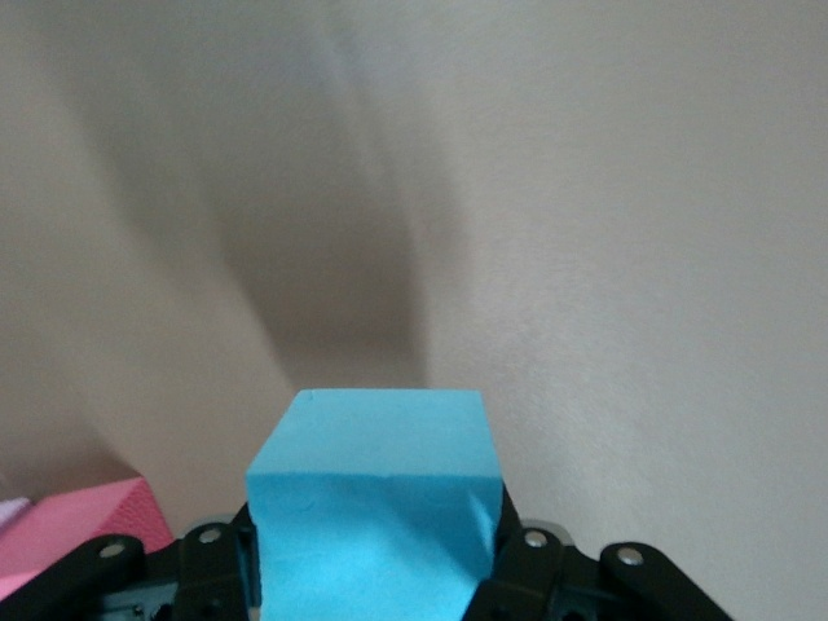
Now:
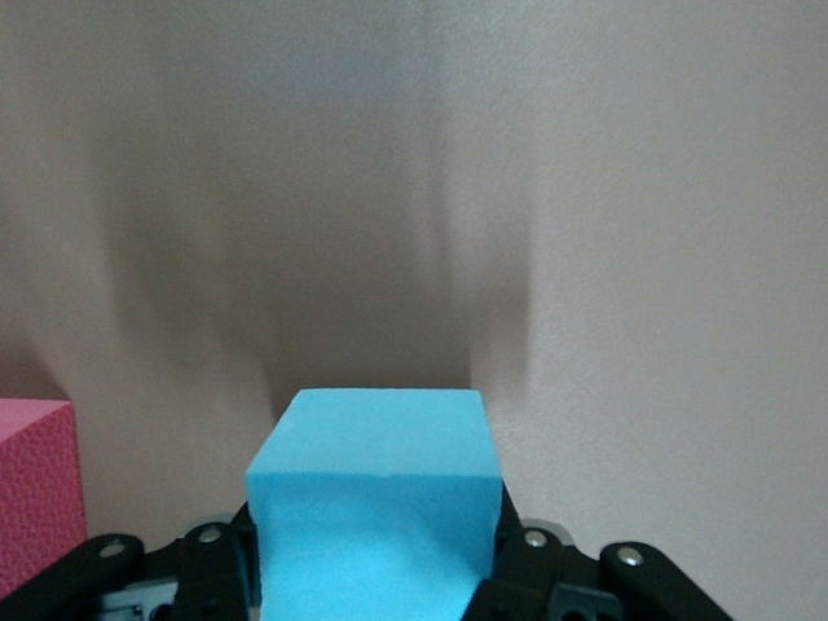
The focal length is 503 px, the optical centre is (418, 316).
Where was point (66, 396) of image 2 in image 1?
[137, 473]
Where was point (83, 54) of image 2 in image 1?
[71, 253]
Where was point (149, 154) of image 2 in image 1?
[135, 304]
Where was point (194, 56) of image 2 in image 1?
[141, 231]
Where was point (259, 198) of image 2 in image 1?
[216, 312]
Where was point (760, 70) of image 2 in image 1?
[538, 117]
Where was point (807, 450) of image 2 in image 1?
[672, 377]
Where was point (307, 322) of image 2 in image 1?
[277, 385]
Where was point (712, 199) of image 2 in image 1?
[535, 219]
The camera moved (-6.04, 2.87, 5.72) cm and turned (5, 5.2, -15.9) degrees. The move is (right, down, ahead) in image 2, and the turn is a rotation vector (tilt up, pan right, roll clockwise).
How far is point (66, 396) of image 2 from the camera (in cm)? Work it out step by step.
In image 1: (137, 473)
Lens distortion: small
Corrected for the turn = (137, 473) rotated by (-5, -5.2, 15.9) degrees = (23, 435)
Disparity in x = 23 − 66 = -43 px
Pixels from centre = 23 − 418 = -395 px
Depth = (focal length × move right − pixels from centre × move ahead) / disparity = (503 × (-6.04) − (-395) × 5.72) / (-43) = (-3038.12 − (-2259.4)) / (-43) = -778.72 / (-43) = 18.1 cm
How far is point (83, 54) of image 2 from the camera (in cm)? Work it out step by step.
In image 1: (71, 253)
Lens distortion: small
Corrected for the turn = (71, 253) rotated by (-5, -5.2, 15.9) degrees = (33, 190)
Disparity in y = 190 − 54 = 136 px
Pixels from centre = 190 − 316 = -126 px
Depth = (focal length × move down − pixels from centre × move ahead) / disparity = (503 × 2.87 − (-126) × 5.72) / 136 = (1443.61 − (-720.72)) / 136 = 2164.33 / 136 = 15.9 cm
